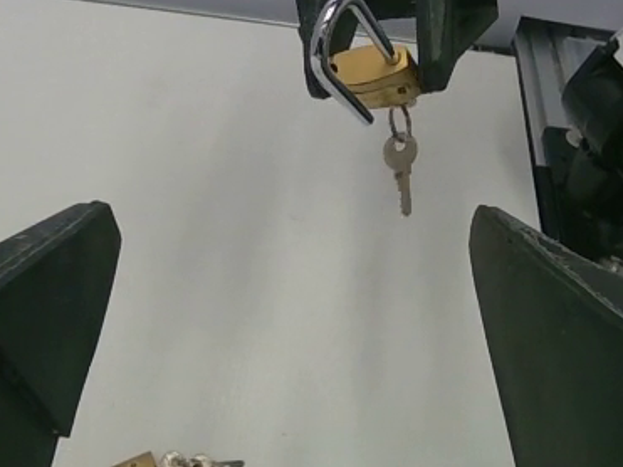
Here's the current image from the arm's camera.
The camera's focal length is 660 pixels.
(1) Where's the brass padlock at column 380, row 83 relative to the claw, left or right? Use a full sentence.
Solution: For alignment with the brass padlock at column 380, row 83, the direction of travel is right.
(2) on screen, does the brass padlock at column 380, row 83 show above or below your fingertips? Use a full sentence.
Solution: In the photo, the brass padlock at column 380, row 83 is above the fingertips.
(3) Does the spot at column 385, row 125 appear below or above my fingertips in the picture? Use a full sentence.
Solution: In the picture, the spot at column 385, row 125 is above the fingertips.
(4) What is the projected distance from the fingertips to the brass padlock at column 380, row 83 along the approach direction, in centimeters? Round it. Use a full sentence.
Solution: The approach-axis offset between the TCP and the brass padlock at column 380, row 83 is 7 centimeters.
